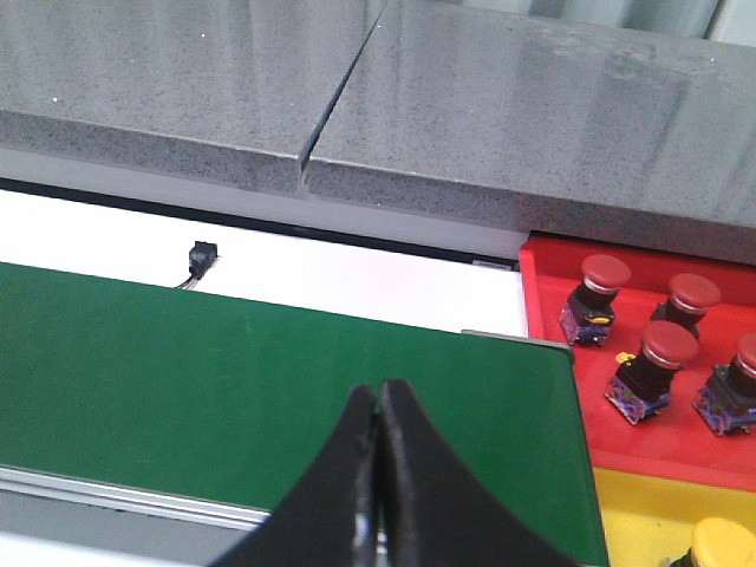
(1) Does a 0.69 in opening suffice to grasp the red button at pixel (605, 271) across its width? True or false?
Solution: false
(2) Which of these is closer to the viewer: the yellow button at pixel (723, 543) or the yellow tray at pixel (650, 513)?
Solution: yellow button
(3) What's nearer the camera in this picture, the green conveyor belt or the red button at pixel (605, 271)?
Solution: green conveyor belt
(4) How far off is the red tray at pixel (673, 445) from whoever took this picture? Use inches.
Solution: 16.9
